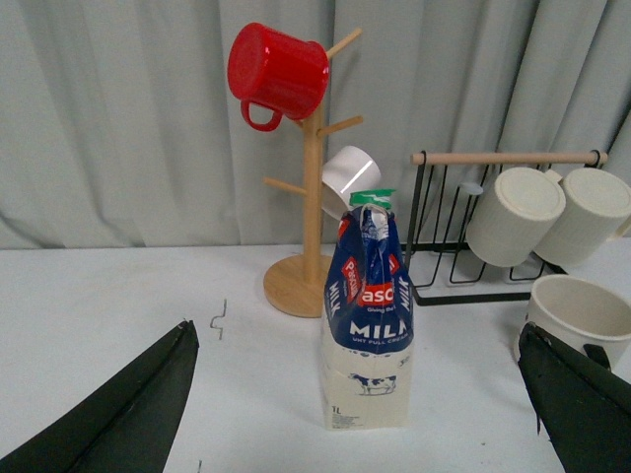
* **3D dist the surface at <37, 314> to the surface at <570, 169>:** 0.686 m
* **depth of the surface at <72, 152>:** 0.487 m
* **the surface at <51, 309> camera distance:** 0.479 m
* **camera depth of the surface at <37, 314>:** 0.472 m
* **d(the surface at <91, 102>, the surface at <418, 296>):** 0.461 m
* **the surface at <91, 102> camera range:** 0.460 m
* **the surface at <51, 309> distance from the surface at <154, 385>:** 0.501 m
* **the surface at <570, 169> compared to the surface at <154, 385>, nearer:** the surface at <154, 385>
